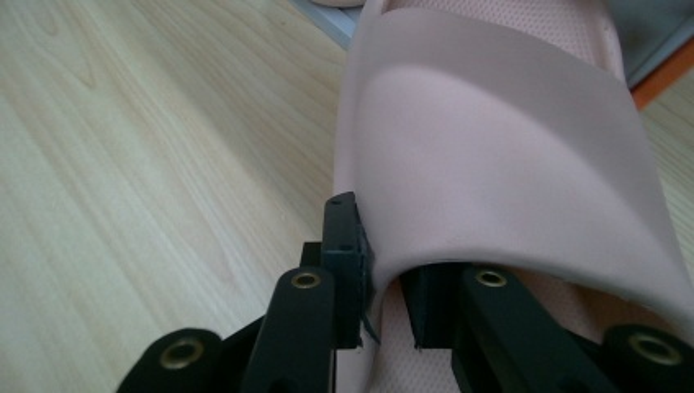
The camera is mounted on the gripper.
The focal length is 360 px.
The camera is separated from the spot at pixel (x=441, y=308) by 78 millimeters.
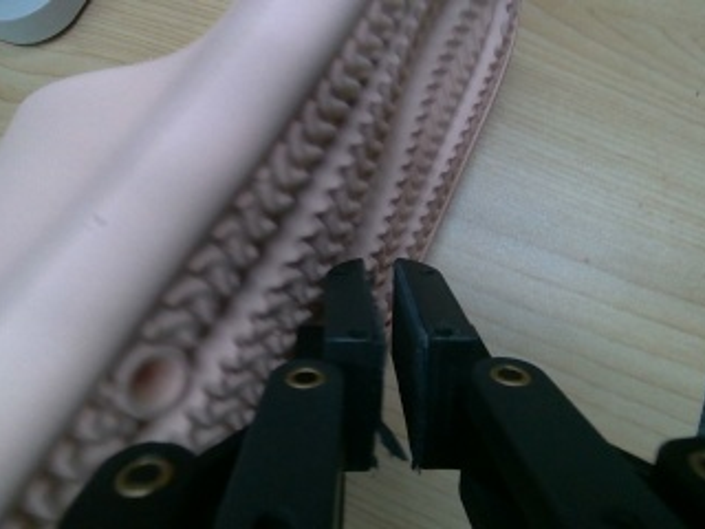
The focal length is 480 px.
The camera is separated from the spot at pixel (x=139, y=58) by 195 millimeters.
